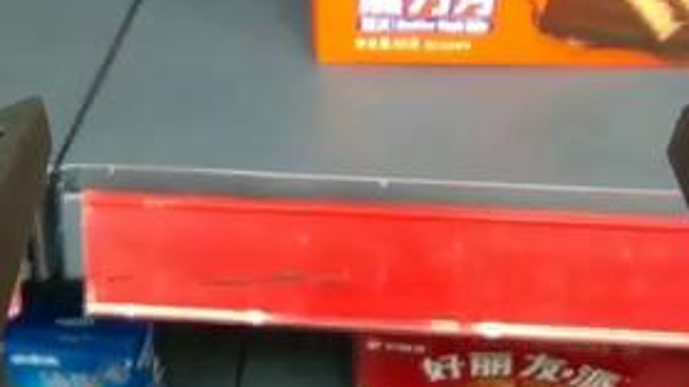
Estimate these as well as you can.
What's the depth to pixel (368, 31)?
roughly 12.0 inches
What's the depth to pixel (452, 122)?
roughly 11.3 inches
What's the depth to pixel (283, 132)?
roughly 11.1 inches
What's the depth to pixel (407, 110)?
roughly 11.5 inches
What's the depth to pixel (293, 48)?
roughly 12.8 inches
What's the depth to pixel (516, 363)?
roughly 24.5 inches
